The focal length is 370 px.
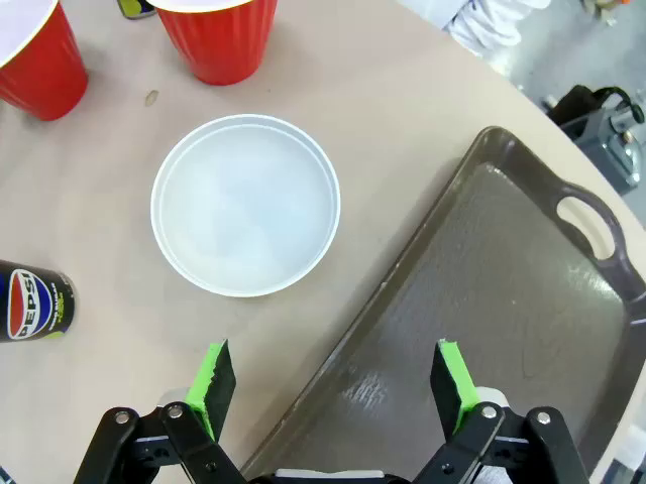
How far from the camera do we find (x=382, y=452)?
0.237 m

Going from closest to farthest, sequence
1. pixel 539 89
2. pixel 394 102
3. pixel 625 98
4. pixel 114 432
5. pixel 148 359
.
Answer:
pixel 114 432 < pixel 148 359 < pixel 394 102 < pixel 625 98 < pixel 539 89

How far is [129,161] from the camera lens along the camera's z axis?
0.249m

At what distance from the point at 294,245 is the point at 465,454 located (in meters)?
0.196

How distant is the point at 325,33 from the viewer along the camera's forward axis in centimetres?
29.0

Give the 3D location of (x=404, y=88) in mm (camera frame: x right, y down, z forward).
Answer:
(66, -140, 291)

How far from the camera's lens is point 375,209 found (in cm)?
26.9

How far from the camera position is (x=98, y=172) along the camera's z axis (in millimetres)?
244

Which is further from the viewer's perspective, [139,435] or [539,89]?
[539,89]

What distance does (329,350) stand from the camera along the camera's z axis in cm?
24.8

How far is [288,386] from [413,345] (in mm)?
93

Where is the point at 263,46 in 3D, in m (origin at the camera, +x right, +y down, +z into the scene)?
(-0.049, -0.157, 0.249)

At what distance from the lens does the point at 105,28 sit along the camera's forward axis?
263mm

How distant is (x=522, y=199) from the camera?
28.7cm

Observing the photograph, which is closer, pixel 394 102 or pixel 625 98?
pixel 394 102

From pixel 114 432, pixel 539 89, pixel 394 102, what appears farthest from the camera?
pixel 539 89

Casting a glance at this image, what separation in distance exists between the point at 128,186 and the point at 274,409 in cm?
19.6

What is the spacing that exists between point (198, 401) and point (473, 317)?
22.4cm

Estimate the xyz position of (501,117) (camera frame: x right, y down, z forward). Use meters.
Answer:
(0.162, -0.125, 0.302)

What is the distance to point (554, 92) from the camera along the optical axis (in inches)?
57.20

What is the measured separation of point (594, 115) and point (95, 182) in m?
1.513

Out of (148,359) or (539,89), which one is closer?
(148,359)

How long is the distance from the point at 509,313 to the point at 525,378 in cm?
5.9
